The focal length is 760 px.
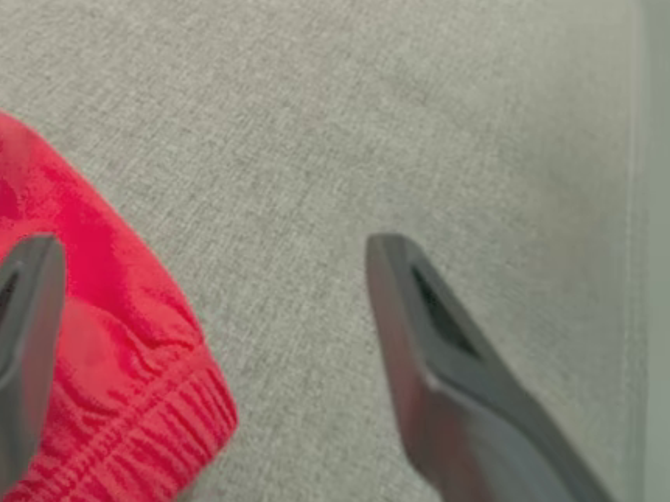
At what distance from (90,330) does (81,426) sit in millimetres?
19

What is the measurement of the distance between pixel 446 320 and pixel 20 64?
0.176m

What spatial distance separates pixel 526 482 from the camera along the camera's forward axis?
2.84 inches

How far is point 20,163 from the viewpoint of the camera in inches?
5.97

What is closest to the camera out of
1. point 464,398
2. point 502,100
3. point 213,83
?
point 464,398

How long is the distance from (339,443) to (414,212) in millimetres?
81

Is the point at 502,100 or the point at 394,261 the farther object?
the point at 502,100

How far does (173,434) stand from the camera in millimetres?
144

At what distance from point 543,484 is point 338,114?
191 mm

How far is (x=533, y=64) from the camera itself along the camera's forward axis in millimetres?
309

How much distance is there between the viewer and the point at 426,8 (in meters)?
0.311

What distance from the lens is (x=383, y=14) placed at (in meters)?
0.297

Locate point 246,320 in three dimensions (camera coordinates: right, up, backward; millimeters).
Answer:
(-22, -17, -188)

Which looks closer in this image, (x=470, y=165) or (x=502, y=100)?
(x=470, y=165)

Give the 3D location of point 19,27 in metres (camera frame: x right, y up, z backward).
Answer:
(-0.100, 0.071, -0.228)

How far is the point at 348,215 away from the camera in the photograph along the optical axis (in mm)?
222

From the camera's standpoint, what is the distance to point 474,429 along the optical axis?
7.8 centimetres

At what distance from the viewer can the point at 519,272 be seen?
0.768 feet

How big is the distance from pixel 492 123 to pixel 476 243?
0.198ft

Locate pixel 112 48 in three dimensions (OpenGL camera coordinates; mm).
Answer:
(-71, 65, -234)

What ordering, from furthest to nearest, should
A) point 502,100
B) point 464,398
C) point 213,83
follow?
point 502,100 → point 213,83 → point 464,398

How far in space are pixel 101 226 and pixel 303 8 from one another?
158mm
